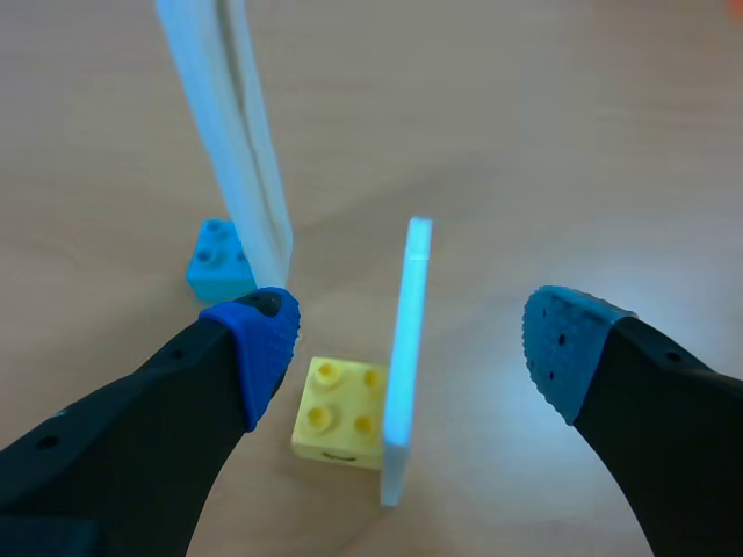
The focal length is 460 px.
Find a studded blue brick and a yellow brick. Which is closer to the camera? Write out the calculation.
Studded blue brick: at (217, 275), depth ≈ 18.3 cm
Yellow brick: at (341, 406), depth ≈ 15.2 cm
Comparison: 15.2 < 18.3
Closer: yellow brick
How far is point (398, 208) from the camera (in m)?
0.23
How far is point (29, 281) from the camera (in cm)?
20.1
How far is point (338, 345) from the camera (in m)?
0.19
